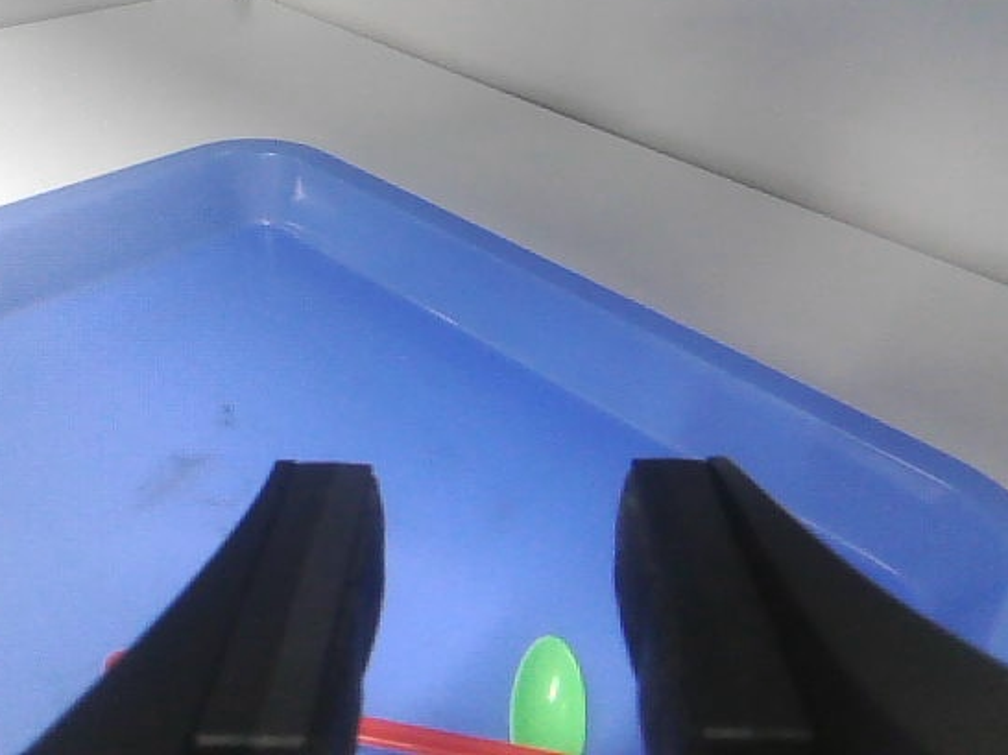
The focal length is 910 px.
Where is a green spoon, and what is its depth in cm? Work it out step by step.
Pixel: (549, 700)
Opposite edges: (512, 695), (584, 695)
Span in pixels = 584 − 512 = 72 px
Physical span ≈ 1.6 cm
Distance from the camera = focal length × physical span / span in pixels = 910 × 1.6 / 72 = 20.2 cm
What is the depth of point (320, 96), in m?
0.502
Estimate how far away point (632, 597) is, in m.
0.108
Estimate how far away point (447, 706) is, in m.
0.210
